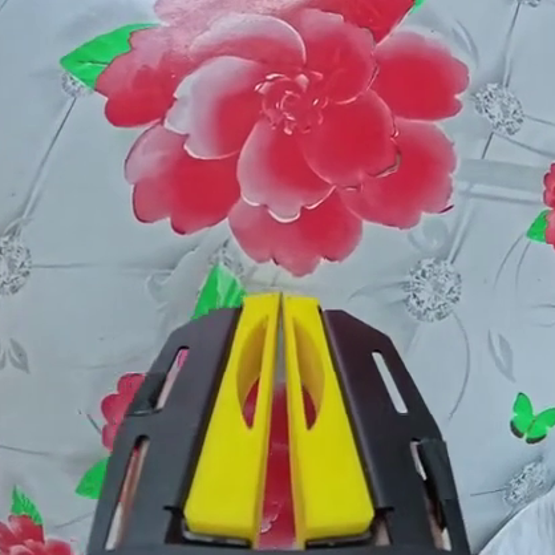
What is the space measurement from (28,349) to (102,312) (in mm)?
57

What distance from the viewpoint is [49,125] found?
0.629ft

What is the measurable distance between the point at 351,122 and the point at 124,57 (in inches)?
5.49

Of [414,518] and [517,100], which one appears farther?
[517,100]

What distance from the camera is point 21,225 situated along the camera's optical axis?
0.628ft

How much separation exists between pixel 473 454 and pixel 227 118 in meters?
0.243

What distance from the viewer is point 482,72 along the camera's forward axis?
0.195 meters

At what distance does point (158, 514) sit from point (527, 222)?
235 millimetres

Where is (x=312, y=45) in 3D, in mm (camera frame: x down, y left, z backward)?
(-134, -20, -194)

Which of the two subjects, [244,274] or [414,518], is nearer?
[414,518]

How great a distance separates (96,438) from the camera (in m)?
0.191

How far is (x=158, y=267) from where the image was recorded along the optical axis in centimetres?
19.2

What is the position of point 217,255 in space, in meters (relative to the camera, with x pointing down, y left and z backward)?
(-0.012, 0.031, -0.193)

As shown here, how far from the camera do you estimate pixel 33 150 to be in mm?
192

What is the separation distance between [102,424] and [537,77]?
1.155 ft

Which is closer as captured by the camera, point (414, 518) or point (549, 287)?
point (414, 518)

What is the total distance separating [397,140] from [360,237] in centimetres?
6.0

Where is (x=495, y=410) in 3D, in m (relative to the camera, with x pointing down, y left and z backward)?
(0.080, -0.133, -0.195)

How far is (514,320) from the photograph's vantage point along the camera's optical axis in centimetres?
19.5

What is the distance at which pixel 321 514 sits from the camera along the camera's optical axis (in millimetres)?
60

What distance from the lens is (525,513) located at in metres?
0.187
